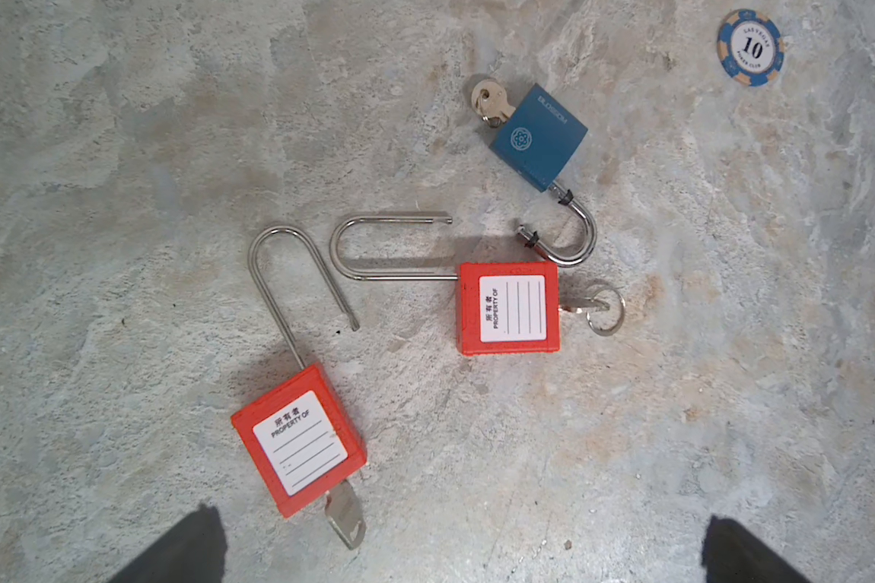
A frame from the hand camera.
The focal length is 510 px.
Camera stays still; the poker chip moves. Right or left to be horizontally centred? left
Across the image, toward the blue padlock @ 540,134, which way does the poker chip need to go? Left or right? left
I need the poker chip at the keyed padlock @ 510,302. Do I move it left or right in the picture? left
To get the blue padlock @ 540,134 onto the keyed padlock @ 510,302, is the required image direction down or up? down
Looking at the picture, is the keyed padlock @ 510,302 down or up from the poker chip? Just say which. down
